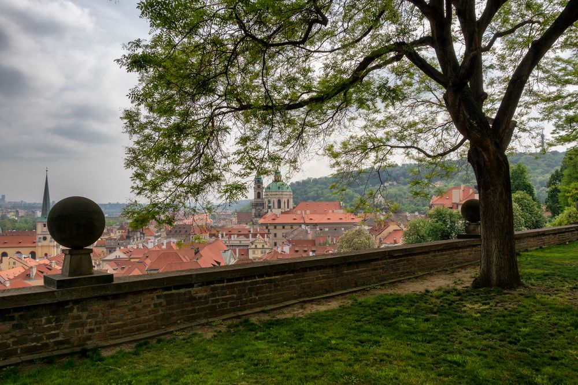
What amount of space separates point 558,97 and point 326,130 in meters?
7.01

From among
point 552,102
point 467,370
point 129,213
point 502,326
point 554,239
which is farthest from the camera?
point 554,239

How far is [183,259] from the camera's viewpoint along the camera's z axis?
3503 centimetres

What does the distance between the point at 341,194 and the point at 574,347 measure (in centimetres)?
636

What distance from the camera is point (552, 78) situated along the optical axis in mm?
10250

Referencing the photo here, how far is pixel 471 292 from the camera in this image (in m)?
6.93

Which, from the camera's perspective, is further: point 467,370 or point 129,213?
point 129,213

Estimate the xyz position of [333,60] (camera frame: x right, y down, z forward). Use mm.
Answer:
(921, -2720, 7500)

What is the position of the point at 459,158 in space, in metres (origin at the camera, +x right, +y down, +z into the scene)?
(5.33, -1.07, 11.43)

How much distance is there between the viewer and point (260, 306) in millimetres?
6070

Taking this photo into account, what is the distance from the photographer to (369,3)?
6.39m

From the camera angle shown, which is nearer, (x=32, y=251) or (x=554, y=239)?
(x=554, y=239)

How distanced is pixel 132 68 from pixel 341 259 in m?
5.03

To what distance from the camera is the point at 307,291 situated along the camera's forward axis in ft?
22.2

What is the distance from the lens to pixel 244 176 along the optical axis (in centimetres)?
691

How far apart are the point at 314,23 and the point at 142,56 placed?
3130 millimetres

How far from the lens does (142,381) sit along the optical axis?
3498mm

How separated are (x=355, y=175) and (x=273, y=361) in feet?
21.6

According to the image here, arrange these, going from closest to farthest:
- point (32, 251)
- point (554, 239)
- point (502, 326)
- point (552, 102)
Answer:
point (502, 326)
point (552, 102)
point (554, 239)
point (32, 251)

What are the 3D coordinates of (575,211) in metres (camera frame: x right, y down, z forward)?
(17.28, 1.15, 22.02)

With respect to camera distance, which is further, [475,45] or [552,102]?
[552,102]

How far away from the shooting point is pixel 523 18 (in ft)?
28.4

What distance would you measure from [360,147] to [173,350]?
691cm
